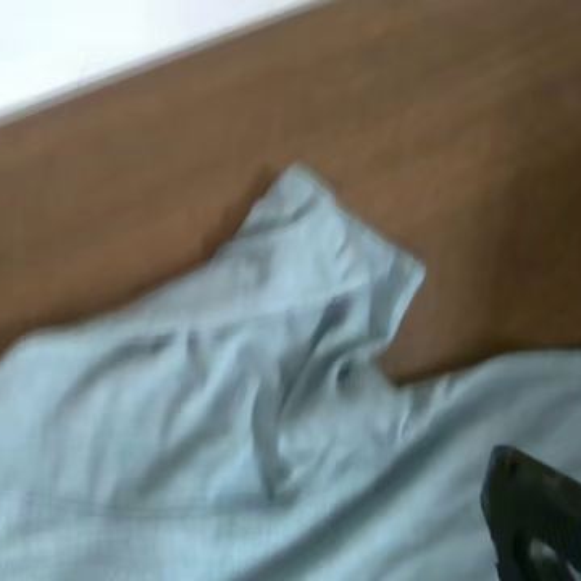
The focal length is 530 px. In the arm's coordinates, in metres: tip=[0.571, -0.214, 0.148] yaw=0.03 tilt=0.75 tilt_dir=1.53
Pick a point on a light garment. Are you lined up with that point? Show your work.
Light garment: pixel (194, 441)
Where the gripper would land if it went straight down: (208, 460)
Error right in the image ≈ -0.007 m
Error up in the image ≈ 0.008 m
Image right, in the arm's axes = (cos(yaw), sin(yaw)) = (cos(0.03), sin(0.03)) = (1.000, 0.030)
Image up, in the arm's axes = (-sin(yaw), cos(yaw)) = (-0.030, 1.000)
Move = error right × image right + error up × image up = -0.007 × (1.000, 0.030) + 0.008 × (-0.030, 1.000) = (-0.007, 0.008) m
Goal = tip + move = (0.571, -0.214) + (-0.007, 0.008) = (0.564, -0.206) m
Distance to move = √((-0.007)² + 0.008²) = 0.011 m
Lined up (within 0.02 m)? 0.011 < 0.02, so yes
